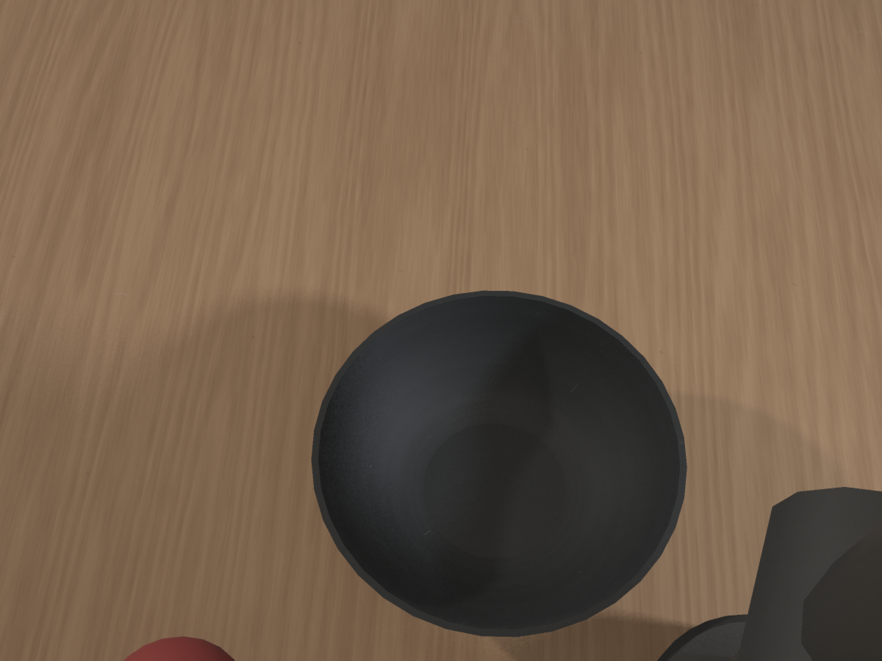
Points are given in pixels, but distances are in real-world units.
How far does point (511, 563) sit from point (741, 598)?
10.4 cm

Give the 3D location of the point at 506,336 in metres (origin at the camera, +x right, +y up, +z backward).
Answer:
(0.032, -0.003, -0.505)

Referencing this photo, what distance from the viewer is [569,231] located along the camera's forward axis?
1.878 feet

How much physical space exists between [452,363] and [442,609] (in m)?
0.124

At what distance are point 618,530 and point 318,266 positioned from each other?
212 mm

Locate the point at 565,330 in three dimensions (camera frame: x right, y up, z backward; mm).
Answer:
(59, 0, -495)

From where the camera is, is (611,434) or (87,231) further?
(87,231)

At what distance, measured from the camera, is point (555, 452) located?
0.502 metres

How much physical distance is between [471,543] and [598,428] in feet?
0.265

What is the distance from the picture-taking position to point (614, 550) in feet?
1.505

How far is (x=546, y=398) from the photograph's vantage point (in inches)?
20.04

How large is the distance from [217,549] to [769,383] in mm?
281

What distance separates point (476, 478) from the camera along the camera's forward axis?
19.53 inches

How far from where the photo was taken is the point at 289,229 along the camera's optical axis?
0.574m

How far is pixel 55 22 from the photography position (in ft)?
2.149

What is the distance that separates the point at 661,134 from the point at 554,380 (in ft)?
0.607

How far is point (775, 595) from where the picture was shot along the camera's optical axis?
303 mm

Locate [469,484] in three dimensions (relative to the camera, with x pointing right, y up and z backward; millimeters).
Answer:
(13, -73, -495)

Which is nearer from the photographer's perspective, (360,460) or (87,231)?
(360,460)

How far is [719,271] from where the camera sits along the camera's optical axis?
1.833 ft
